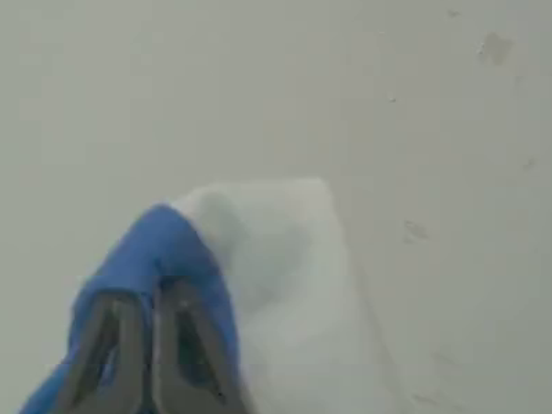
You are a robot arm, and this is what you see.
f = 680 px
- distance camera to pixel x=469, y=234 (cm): 37.8
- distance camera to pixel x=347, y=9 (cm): 25.0
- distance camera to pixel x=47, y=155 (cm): 21.1
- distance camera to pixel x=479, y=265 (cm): 38.0
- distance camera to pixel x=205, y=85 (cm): 22.5
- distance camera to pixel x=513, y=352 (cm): 38.2
